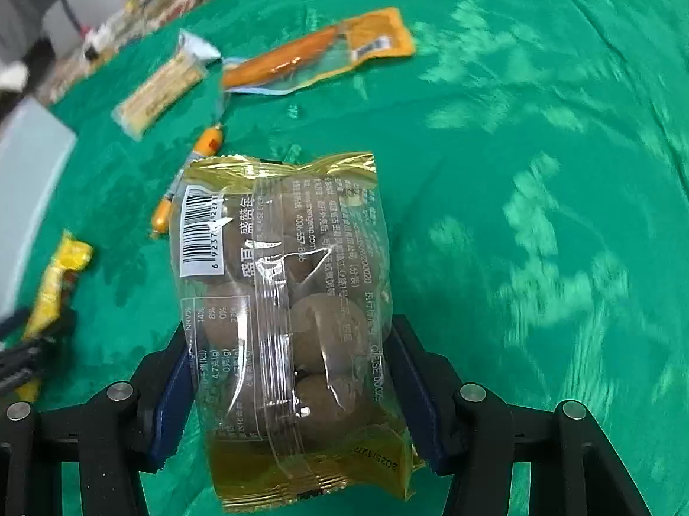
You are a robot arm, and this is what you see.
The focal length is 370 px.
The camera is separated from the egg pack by 9.3 cm.
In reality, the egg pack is 5.7 cm wide.
